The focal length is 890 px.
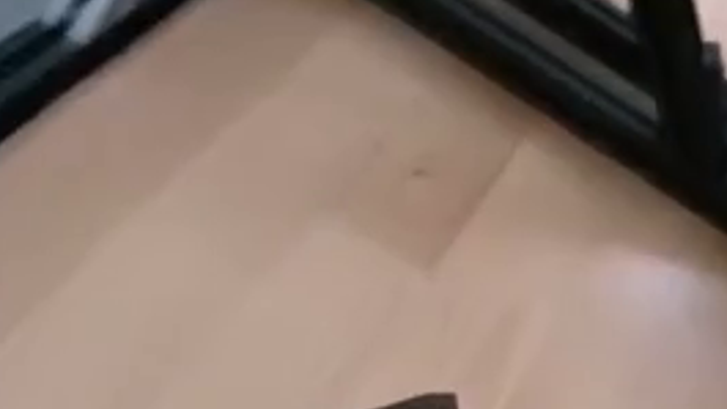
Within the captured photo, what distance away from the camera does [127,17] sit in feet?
1.195

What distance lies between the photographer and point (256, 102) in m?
0.360

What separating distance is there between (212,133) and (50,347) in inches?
4.02

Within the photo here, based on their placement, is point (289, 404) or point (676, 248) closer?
point (289, 404)

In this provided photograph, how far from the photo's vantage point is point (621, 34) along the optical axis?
0.411m

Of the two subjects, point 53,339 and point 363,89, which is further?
point 363,89

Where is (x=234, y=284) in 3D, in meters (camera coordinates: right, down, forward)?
(-0.041, 0.027, 0.307)

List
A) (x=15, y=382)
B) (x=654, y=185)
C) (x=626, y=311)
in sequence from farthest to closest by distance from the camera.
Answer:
(x=654, y=185)
(x=626, y=311)
(x=15, y=382)

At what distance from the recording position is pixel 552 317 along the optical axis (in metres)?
0.331

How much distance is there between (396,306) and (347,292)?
0.71 inches

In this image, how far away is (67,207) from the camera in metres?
0.310

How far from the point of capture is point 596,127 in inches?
15.34

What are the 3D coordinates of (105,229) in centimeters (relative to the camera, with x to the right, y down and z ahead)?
(-8.2, 0.9, 30.9)

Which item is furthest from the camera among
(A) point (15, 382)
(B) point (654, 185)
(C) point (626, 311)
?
(B) point (654, 185)

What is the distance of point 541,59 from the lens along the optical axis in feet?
1.297

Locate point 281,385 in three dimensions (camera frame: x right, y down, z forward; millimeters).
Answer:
(-25, 58, 287)

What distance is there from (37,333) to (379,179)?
0.133 meters

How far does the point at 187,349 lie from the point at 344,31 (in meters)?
0.169

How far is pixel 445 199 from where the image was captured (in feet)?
1.160

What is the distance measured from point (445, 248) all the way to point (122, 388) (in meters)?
0.126

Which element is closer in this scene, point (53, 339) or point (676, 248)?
point (53, 339)

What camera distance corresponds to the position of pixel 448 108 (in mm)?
386
